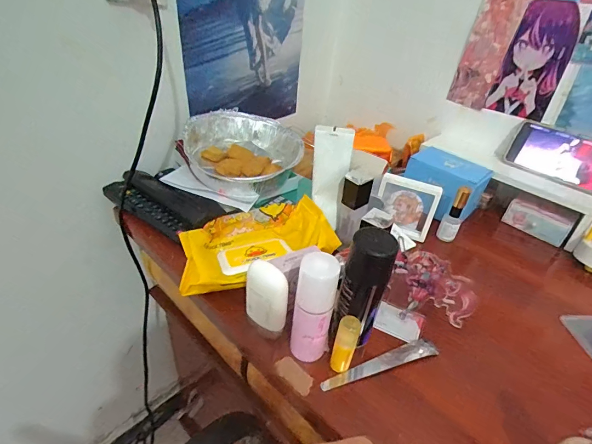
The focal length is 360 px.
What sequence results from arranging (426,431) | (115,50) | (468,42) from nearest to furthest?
(426,431) → (115,50) → (468,42)

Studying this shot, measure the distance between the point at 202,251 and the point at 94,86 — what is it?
0.273m

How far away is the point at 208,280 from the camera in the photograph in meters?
0.425

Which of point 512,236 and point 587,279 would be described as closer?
point 587,279

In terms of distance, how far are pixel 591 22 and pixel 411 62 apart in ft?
1.158

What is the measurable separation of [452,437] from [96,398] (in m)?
0.813

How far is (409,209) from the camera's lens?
0.559 meters

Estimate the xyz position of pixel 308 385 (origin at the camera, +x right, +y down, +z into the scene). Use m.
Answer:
(0.013, 0.166, 0.367)

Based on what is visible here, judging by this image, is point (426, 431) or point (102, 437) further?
point (102, 437)

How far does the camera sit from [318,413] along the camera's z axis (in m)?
0.357

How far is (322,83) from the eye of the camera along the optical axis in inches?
33.59

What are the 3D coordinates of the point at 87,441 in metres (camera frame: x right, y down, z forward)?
(-0.491, 0.518, 0.852)

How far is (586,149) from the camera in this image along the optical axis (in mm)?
583

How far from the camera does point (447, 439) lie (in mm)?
344

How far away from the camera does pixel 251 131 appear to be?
0.647m

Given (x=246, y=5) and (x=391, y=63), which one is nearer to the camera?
(x=246, y=5)

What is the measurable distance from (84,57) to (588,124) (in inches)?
29.38

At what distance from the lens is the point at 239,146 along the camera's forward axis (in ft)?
2.035

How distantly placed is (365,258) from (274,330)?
130 mm

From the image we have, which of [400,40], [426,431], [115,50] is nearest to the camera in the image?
[426,431]

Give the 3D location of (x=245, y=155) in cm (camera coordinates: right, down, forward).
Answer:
(-8.5, -11.2, 60.5)

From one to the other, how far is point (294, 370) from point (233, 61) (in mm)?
531

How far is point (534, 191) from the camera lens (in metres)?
0.640
